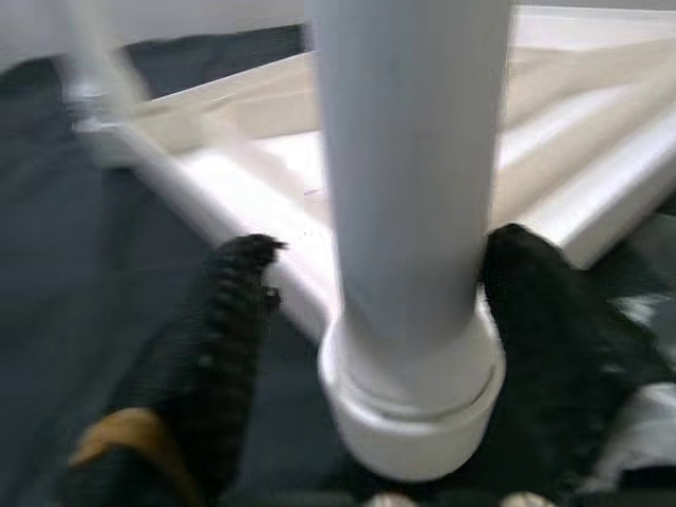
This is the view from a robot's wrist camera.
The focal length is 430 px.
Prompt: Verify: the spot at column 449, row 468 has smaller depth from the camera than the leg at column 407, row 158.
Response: No

